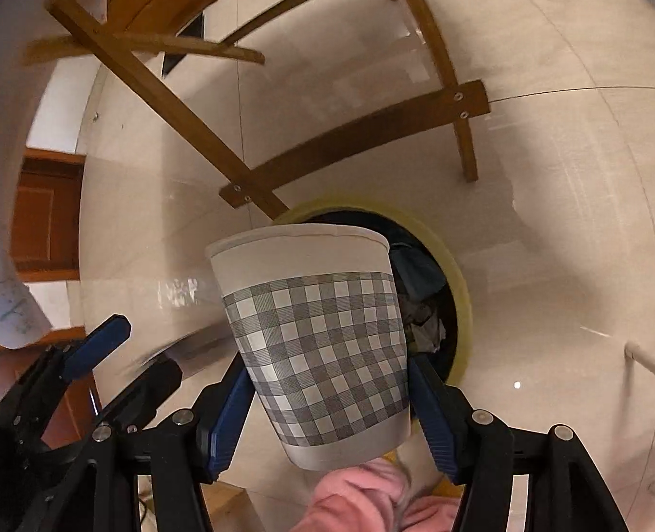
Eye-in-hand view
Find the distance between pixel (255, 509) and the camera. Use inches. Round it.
~26 in
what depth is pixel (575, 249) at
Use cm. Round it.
~36 cm
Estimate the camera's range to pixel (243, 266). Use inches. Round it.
~4 in
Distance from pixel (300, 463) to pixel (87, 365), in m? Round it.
~0.15 m
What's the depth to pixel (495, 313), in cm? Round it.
~43 cm
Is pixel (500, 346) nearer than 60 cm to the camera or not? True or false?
True
